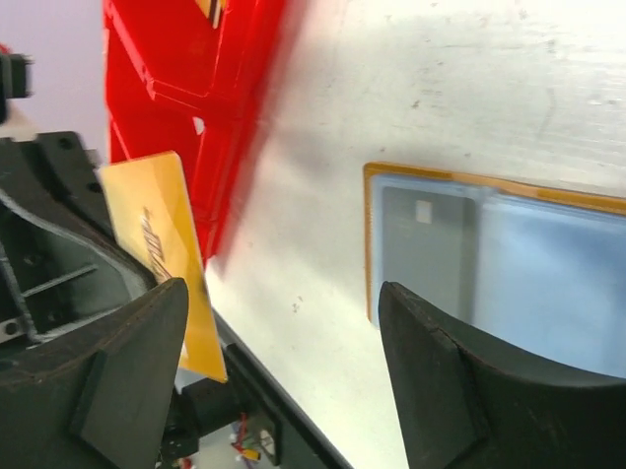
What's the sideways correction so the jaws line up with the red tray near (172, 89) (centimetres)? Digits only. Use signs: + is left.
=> +8.1
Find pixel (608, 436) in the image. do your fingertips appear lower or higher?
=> higher
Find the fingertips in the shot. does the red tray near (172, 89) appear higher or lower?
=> higher
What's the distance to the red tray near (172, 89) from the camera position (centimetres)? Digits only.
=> 30.5
